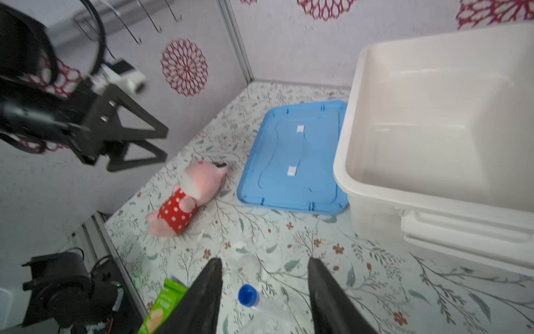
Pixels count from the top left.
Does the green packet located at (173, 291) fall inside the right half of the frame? No
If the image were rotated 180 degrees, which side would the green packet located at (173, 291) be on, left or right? Right
